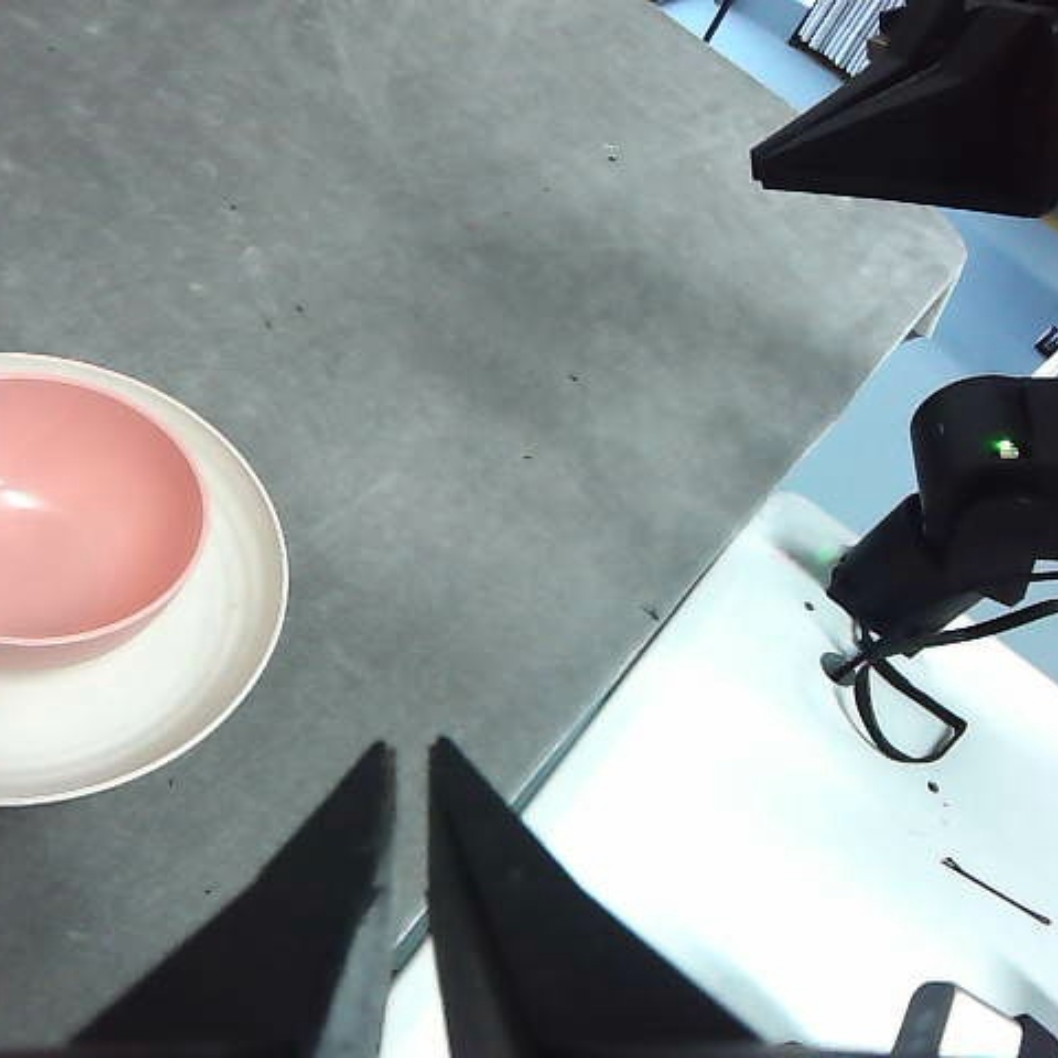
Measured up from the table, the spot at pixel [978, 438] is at 12.7 centimeters.
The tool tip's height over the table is 25.6 centimeters.
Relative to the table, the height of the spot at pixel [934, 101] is 27.3 centimeters.
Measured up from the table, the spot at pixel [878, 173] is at 25.1 centimeters.
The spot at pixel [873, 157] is 25.4 centimeters above the table.
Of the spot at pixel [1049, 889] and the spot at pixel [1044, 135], the spot at pixel [1049, 889] is lower.
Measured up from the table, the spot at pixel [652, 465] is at 0.0 centimeters.
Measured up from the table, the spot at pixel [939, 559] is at 7.1 centimeters.
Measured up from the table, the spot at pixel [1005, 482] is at 12.2 centimeters.
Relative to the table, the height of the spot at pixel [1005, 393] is 14.3 centimeters.
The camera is 36.5 centimeters above the table.
